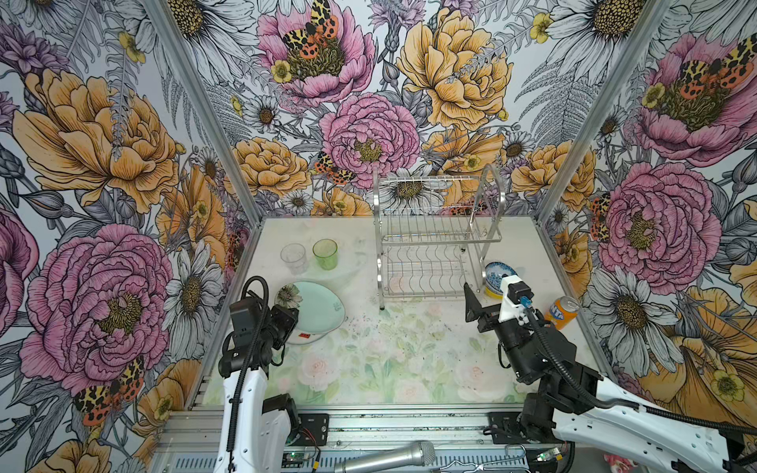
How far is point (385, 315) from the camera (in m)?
0.96
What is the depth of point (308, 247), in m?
1.03
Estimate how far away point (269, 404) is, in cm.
66.5
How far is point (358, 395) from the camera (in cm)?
81.9
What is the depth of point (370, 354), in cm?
87.5
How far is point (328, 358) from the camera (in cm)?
87.5
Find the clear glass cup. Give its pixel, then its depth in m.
(296, 260), 1.001 m
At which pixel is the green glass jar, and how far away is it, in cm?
(323, 251), 103.6 cm
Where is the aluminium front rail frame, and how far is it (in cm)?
(181, 432), 78.0 cm
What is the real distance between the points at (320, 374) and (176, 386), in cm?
38.1
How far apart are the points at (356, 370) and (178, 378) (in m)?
0.48
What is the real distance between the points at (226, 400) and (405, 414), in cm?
47.4
